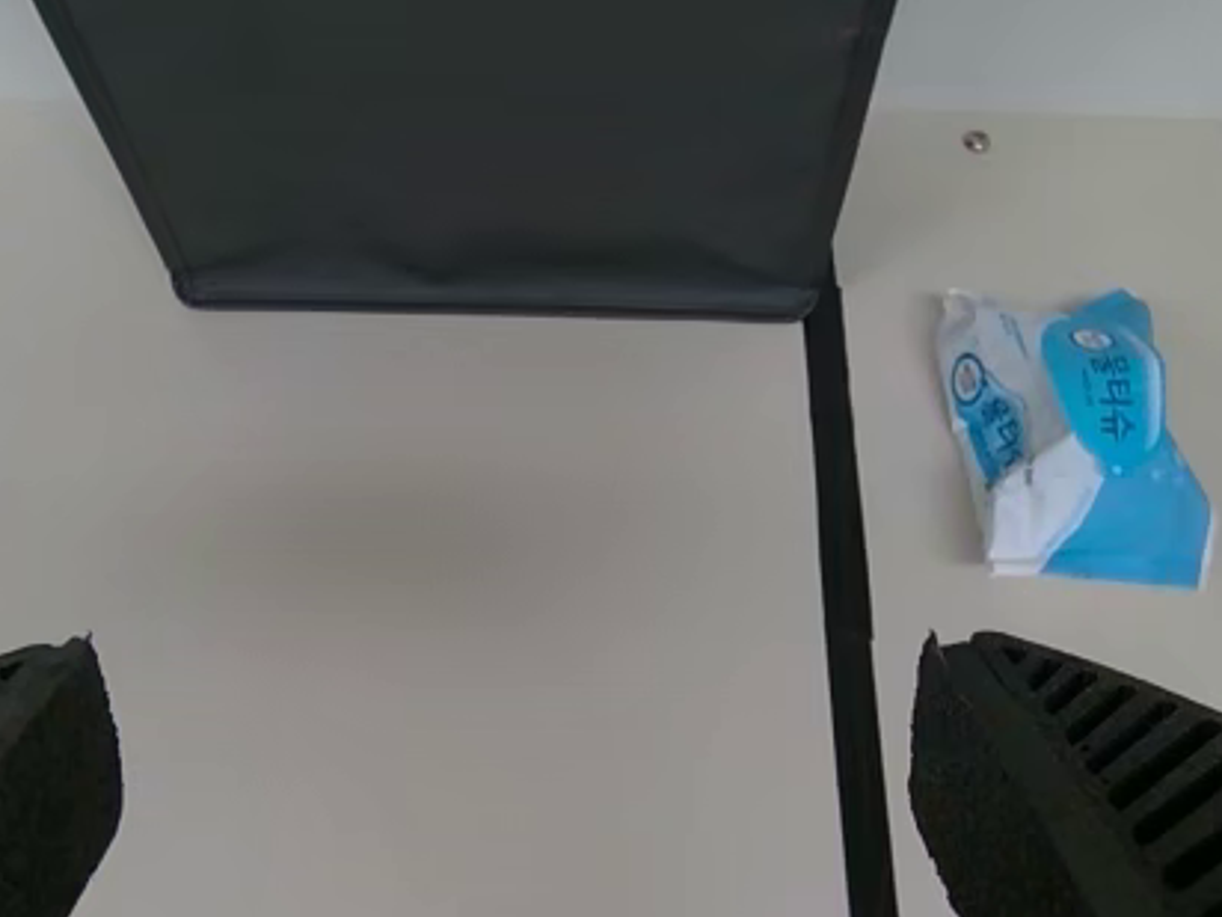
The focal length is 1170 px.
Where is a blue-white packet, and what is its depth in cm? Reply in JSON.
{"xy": [1087, 491], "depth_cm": 45.1}
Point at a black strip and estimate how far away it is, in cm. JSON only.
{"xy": [837, 464], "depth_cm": 50.7}
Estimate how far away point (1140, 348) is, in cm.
45.8
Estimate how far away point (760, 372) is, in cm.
52.8
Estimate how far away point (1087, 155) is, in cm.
58.8
